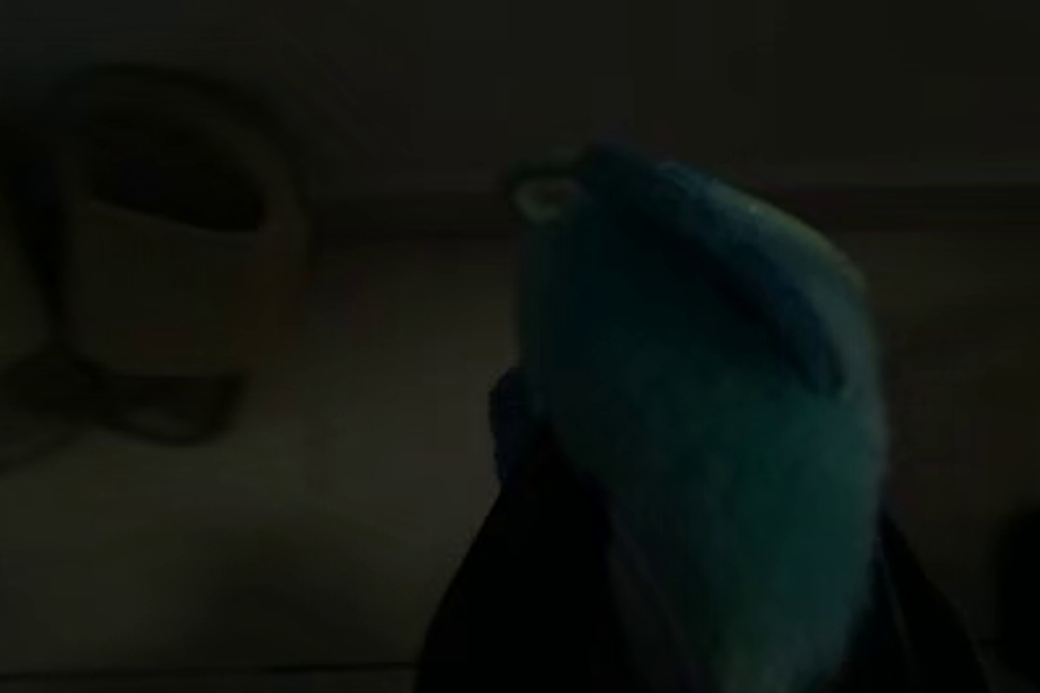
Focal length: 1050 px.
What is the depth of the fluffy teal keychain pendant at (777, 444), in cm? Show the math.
Real size ~ 1.9 cm
Opposite edges: (601, 489), (881, 419)
Size in the image = sqrt((881 - 601)**2 + (489 - 419)**2) = 289 px
Distance = focal length * real size / size in the image = 1050 * 1.9 / 289 = 6.9 cm
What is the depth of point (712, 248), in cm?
7.0
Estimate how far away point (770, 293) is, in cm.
6.8
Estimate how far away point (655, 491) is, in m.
0.07
